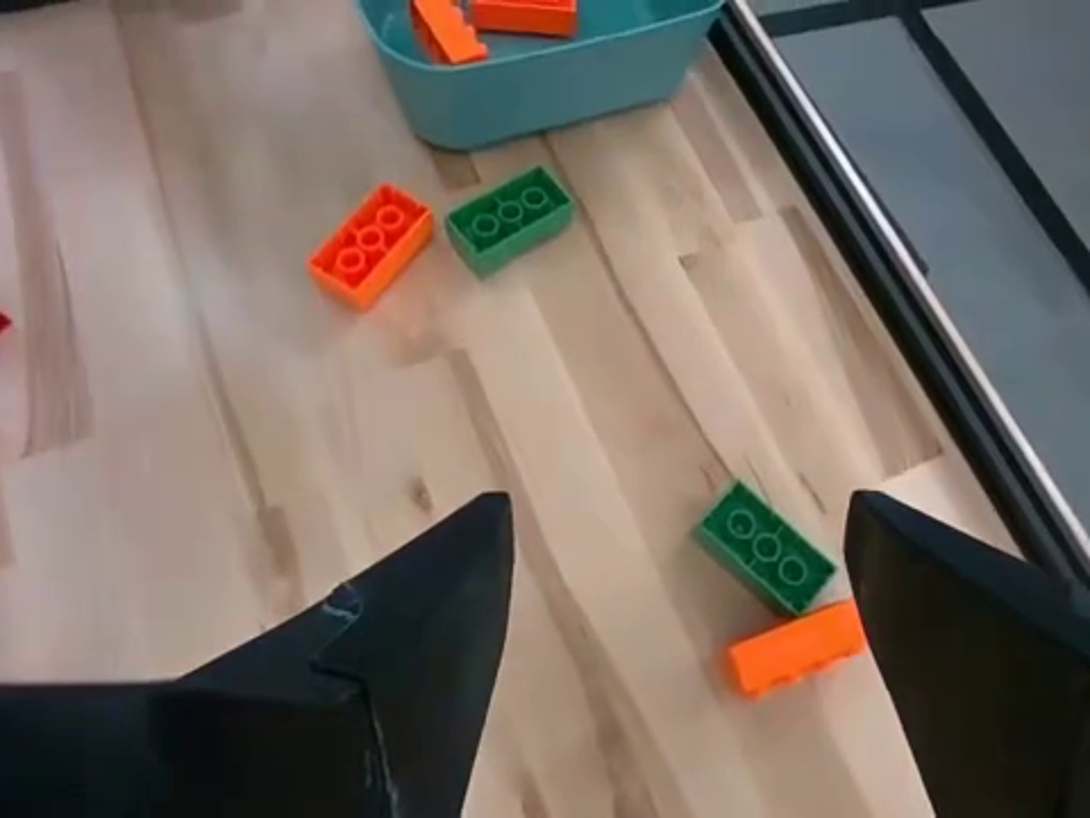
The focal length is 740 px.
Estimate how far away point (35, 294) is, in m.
0.37
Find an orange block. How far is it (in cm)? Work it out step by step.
Location: (795, 648)
Endpoints: (784, 624), (805, 676)
Apparent size = sqrt((805 - 784)^2 + (676 - 624)^2) = 56 px
Physical size: about 2.4 cm
Distance from the camera = focal length * physical size / apparent size = 740 * 2.4 / 56 = 31.7 cm
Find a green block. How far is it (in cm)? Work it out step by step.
Location: (764, 546)
Endpoints: (712, 504), (816, 596)
Apparent size = sqrt((816 - 712)^2 + (596 - 504)^2) = 139 px
Physical size: about 6.4 cm
Distance from the camera = focal length * physical size / apparent size = 740 * 6.4 / 139 = 34.1 cm
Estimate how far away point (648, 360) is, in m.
0.40
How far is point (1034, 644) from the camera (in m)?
0.07
